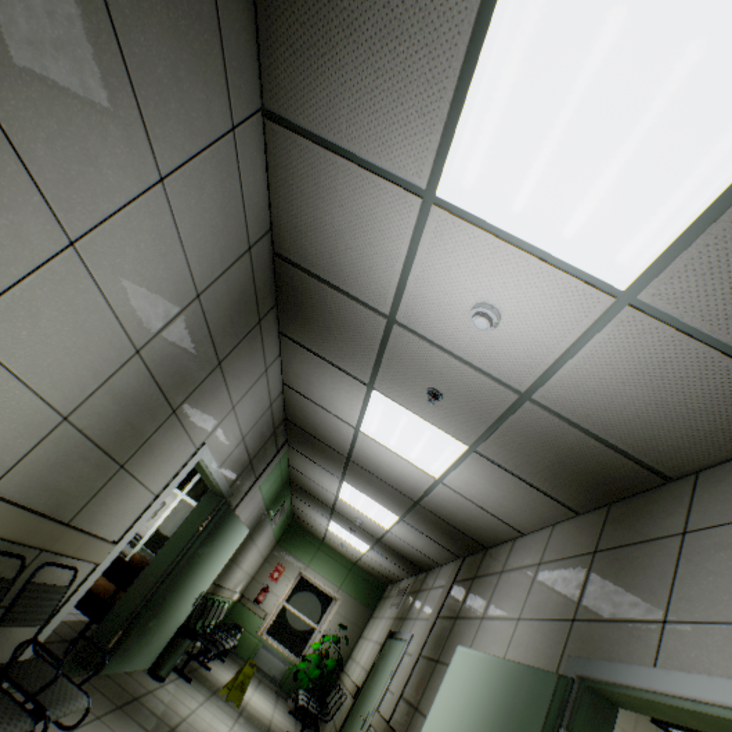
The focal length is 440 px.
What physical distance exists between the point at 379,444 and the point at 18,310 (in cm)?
353

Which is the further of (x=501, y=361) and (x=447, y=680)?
(x=447, y=680)

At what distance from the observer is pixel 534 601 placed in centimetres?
344

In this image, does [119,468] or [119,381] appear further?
[119,468]

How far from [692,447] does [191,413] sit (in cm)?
326

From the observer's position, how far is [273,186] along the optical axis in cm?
268

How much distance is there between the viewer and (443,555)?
255 inches

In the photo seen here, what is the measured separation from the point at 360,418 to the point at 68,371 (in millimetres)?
2837

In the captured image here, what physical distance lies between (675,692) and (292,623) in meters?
10.7

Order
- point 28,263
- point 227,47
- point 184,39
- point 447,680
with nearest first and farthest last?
point 28,263, point 184,39, point 227,47, point 447,680

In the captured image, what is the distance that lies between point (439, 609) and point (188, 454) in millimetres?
3913

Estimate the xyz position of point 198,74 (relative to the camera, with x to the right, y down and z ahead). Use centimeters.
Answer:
(-70, -121, 187)

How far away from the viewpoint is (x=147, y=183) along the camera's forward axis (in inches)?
75.5

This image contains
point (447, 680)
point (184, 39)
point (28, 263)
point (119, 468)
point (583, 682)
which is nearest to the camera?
point (28, 263)

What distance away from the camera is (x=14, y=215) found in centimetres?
150

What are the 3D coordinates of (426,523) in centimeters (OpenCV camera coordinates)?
(80, 210, 581)

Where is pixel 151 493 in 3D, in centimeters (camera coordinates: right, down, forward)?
(-172, 103, 349)

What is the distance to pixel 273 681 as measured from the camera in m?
9.81

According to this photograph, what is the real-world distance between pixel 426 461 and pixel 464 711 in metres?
1.99

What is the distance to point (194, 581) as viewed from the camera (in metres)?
5.46

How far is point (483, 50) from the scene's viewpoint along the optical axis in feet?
5.26

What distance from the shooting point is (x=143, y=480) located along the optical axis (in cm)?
326

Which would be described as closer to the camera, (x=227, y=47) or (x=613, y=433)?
(x=227, y=47)
